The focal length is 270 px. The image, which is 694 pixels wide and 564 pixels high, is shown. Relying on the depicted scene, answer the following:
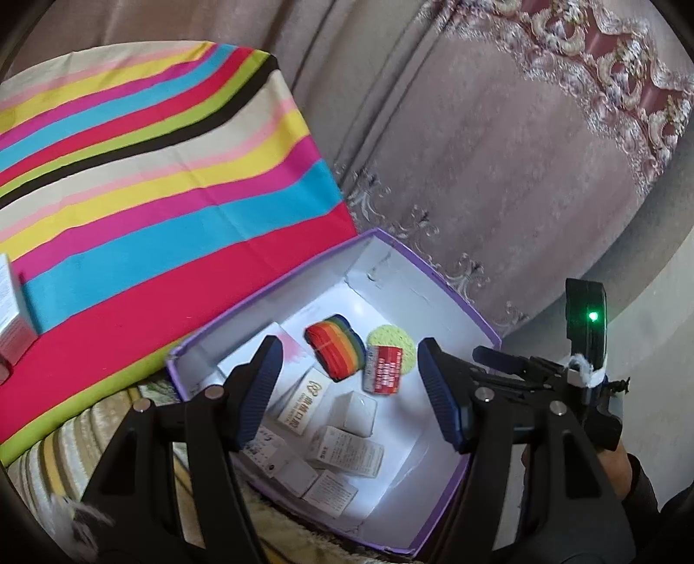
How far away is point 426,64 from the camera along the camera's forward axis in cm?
65.5

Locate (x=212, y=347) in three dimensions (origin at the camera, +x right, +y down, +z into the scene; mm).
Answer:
(-119, 65, 204)

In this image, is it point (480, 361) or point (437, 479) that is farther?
point (480, 361)

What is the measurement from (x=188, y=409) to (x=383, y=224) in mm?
1023

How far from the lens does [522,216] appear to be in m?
0.718

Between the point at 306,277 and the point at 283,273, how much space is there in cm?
3.8

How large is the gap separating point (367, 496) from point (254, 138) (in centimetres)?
50.0

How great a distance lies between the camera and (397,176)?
3.003 feet

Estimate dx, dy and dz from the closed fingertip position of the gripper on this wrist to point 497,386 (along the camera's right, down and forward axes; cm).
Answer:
(9.8, 4.1, 1.6)

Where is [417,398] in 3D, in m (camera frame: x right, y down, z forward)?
(0.094, 0.176, 0.339)

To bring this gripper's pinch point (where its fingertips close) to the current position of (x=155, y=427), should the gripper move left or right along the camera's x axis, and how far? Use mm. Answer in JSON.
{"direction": "left", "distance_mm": 61}

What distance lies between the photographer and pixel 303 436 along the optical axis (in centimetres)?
23.9

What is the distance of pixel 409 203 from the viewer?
0.951 metres

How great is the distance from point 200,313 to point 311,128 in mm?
734

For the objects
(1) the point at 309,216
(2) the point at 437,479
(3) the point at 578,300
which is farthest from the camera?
(1) the point at 309,216

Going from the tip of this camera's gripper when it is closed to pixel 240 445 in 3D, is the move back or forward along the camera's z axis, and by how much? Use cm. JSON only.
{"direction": "back", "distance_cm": 6.9}

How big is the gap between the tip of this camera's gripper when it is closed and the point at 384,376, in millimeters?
192

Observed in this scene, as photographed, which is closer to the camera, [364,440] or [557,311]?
[364,440]

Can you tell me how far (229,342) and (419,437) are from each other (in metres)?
0.263

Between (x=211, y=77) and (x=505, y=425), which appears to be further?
(x=211, y=77)

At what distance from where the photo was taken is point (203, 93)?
1.140 feet

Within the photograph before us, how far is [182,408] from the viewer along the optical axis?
69mm

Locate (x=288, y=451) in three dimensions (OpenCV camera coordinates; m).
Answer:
(-0.052, 0.151, 0.184)

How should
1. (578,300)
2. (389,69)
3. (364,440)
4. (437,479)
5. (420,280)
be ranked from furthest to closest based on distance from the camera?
1. (389,69)
2. (420,280)
3. (364,440)
4. (437,479)
5. (578,300)

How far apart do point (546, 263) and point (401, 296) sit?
683 mm

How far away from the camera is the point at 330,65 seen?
54.3 centimetres

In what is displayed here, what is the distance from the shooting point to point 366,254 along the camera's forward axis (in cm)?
38.3
